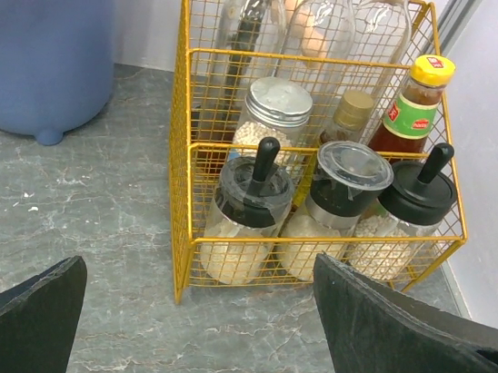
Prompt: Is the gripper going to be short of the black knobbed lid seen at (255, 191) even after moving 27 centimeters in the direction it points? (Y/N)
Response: N

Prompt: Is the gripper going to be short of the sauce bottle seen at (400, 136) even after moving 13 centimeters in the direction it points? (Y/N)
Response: Y

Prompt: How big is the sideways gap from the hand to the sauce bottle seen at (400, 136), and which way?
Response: Probably 18.8 centimeters right.

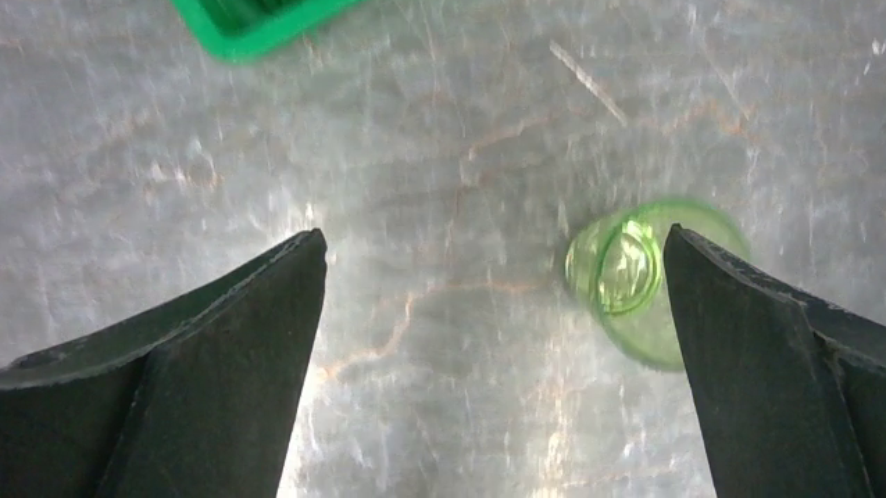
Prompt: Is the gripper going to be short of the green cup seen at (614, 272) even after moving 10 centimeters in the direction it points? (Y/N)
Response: N

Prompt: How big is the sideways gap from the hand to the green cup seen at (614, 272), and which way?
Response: Probably 5.5 centimeters right.

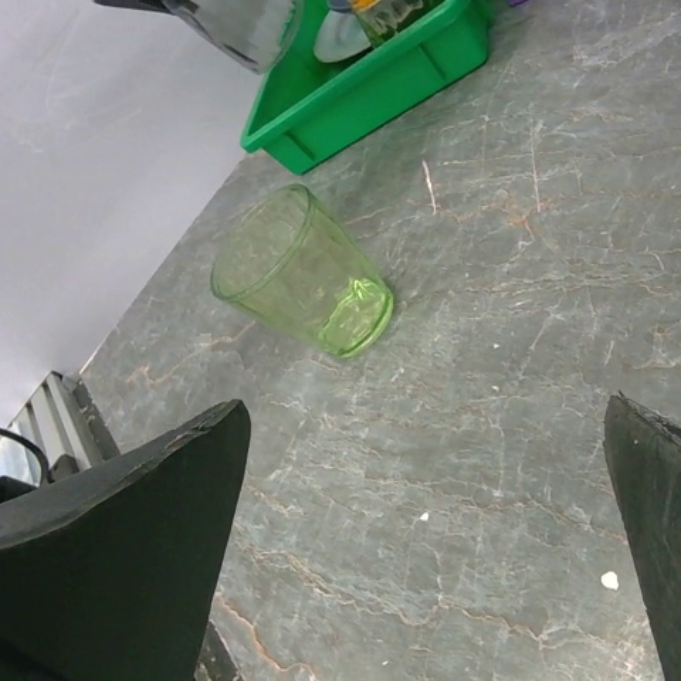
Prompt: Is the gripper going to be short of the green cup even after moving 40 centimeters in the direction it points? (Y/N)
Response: N

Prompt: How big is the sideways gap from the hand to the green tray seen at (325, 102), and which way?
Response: Probably 8.5 centimeters left.

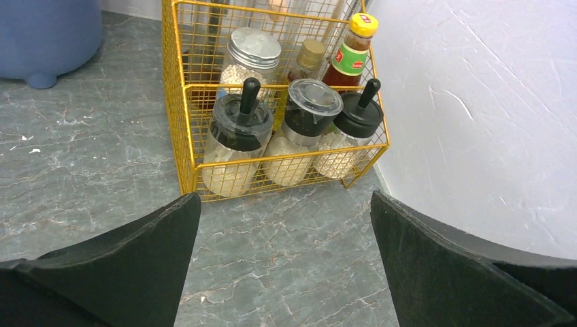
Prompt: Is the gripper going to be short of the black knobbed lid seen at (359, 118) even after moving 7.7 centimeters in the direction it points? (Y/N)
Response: Y

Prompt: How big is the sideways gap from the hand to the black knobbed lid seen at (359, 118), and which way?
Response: Probably 8.9 centimeters right.

